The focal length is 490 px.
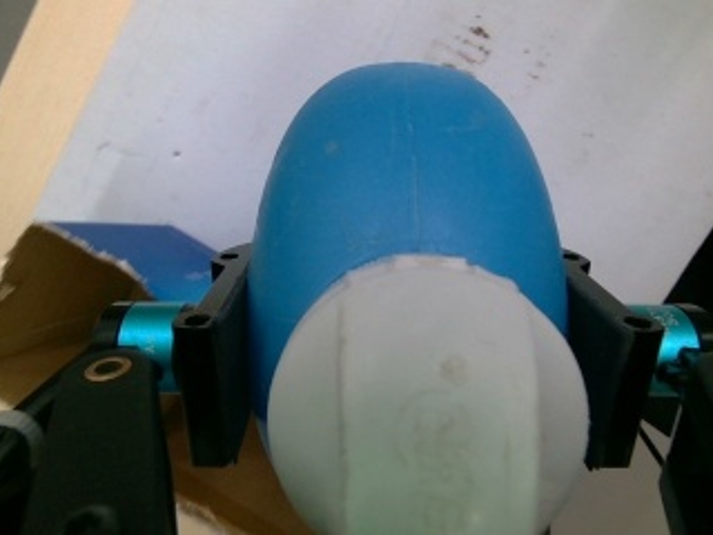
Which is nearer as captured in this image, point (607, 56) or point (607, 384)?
point (607, 384)

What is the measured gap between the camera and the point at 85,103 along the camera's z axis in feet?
1.350

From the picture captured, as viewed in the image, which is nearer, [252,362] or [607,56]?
[252,362]

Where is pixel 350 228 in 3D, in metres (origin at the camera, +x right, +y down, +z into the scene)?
(-0.001, -0.006, 0.078)

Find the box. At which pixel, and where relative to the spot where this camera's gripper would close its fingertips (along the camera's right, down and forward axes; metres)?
(70, 277), offset (-0.200, -0.001, 0.206)

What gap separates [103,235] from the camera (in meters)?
0.290

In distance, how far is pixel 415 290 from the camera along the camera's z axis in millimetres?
62

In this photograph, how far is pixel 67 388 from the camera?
0.215 ft

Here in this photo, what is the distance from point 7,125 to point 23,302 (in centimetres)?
24.4

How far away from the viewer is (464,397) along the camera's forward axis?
0.052 meters

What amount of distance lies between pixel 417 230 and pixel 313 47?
364 millimetres

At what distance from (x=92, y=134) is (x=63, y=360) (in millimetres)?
201

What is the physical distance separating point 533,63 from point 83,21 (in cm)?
38.2

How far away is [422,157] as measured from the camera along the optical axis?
0.082 m

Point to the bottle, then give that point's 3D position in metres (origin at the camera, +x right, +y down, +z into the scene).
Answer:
(404,188), at (0.008, -0.013, 0.079)

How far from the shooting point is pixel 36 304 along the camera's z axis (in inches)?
11.77

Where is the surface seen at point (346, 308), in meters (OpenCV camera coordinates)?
(-0.001, 0.005, 0.060)

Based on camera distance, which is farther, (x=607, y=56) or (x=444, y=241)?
(x=607, y=56)

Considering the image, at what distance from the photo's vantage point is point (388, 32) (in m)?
0.388
